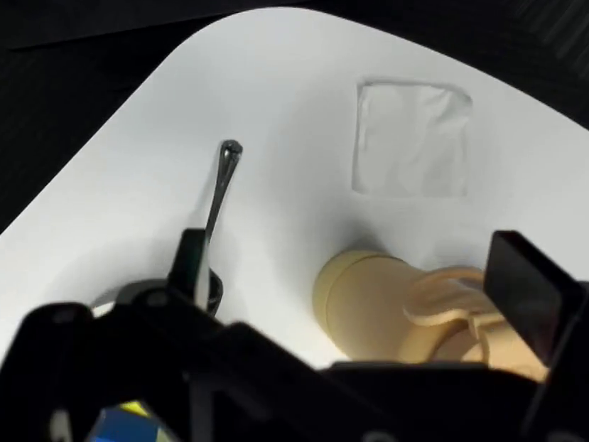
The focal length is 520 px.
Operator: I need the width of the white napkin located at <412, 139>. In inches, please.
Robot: 4.4 in.
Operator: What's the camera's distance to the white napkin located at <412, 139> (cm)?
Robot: 50.1 cm.
